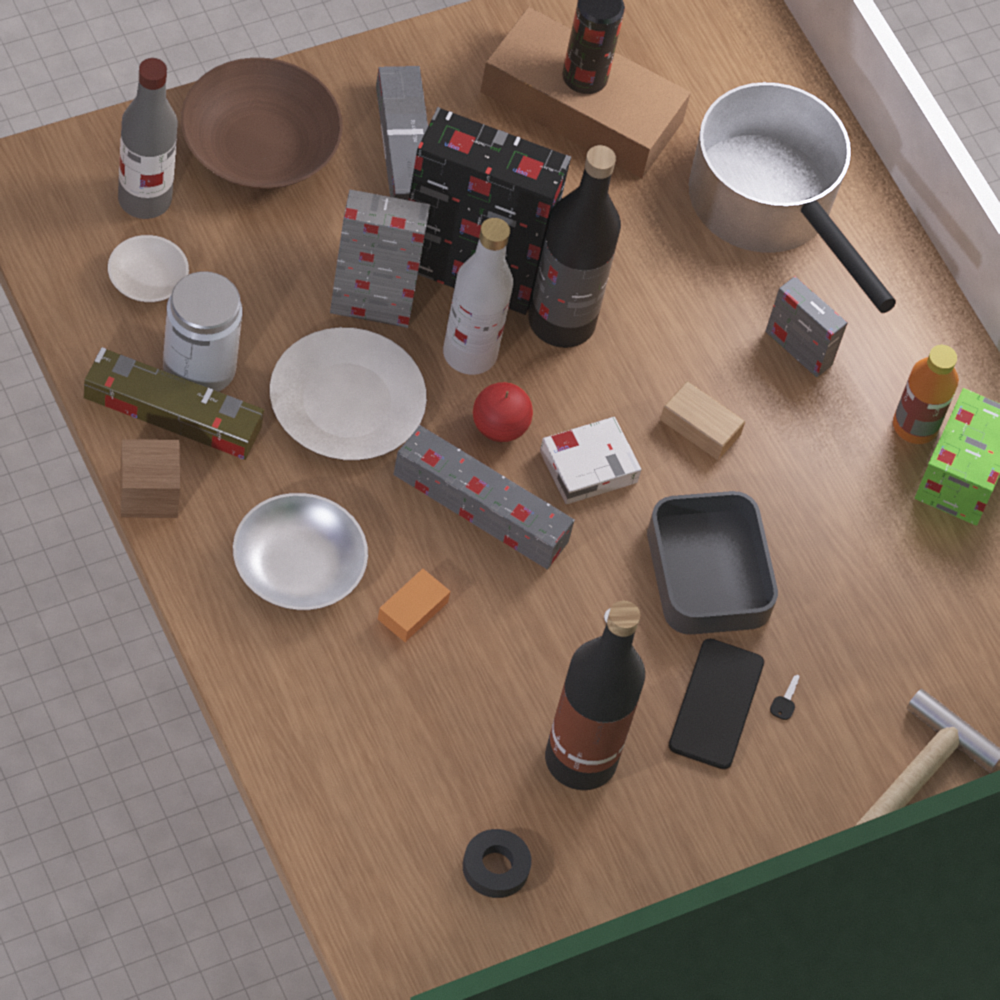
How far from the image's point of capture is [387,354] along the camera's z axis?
3992mm

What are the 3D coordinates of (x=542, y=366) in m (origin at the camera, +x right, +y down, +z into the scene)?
(0.047, -0.146, 4.025)

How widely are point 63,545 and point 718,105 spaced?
48.67 inches

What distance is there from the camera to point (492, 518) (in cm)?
387.8

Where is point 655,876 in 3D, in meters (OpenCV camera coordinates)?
(0.158, 0.381, 3.719)

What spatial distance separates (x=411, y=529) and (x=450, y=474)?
73mm

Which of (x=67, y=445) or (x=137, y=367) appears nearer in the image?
(x=137, y=367)

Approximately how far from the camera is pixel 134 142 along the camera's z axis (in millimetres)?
3950

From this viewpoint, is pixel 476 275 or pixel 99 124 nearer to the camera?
pixel 476 275

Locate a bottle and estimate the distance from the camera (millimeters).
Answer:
(148,146), 3949 millimeters

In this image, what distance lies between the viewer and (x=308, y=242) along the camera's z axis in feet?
13.363

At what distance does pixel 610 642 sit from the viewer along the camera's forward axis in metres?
3.548

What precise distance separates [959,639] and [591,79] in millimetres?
764

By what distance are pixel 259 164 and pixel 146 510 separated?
479 mm

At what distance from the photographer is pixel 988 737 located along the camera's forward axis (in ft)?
12.631

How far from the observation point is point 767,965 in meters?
3.648

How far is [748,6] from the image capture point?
4.324 m

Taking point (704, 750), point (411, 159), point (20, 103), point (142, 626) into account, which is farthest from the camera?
point (20, 103)
